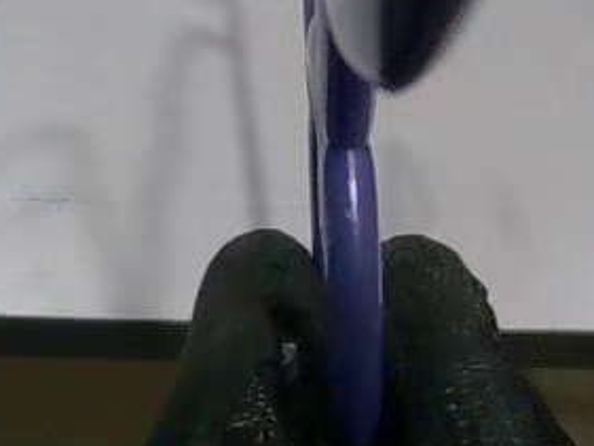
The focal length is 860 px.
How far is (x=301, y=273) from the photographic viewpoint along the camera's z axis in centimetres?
8.1

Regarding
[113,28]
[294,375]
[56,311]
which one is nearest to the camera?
[294,375]

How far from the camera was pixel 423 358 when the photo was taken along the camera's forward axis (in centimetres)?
7.0

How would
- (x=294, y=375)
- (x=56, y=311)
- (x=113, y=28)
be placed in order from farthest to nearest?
(x=113, y=28), (x=56, y=311), (x=294, y=375)

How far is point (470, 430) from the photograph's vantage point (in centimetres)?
6.3

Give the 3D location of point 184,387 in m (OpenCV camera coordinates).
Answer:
(-0.009, 0.014, 0.071)

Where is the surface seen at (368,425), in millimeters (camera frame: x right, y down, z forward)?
(6, 17, 70)

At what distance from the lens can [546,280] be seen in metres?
0.220

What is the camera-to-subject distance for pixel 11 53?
25.2 centimetres

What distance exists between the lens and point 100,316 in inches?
7.75

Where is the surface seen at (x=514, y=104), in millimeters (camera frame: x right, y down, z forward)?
(68, -37, 267)

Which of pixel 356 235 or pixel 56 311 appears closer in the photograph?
pixel 356 235

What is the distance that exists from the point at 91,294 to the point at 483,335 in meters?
0.141

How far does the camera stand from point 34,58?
0.824 feet

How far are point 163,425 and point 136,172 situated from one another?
0.535 feet

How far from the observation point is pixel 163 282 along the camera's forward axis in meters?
0.204

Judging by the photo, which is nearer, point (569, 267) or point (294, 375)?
point (294, 375)

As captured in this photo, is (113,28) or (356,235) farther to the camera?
(113,28)

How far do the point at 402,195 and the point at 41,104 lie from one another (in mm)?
105

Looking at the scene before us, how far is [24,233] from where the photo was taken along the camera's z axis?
0.208m

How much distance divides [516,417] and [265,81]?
203 millimetres

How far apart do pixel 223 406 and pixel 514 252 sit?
6.74 inches
